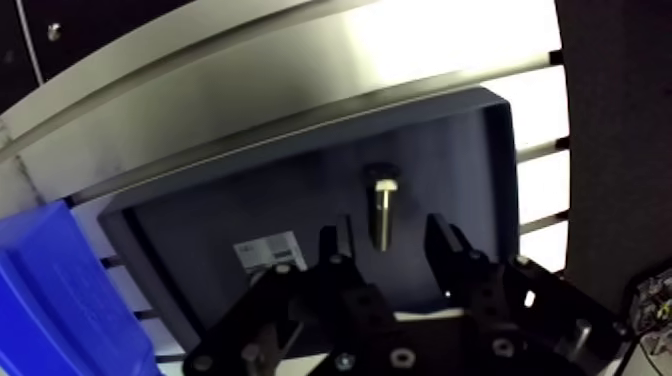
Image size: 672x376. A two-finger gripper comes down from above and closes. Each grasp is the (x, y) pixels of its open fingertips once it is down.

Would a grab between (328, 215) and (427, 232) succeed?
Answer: Yes

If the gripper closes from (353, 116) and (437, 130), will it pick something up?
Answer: No

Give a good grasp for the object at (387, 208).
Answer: [[344, 202], [414, 208]]

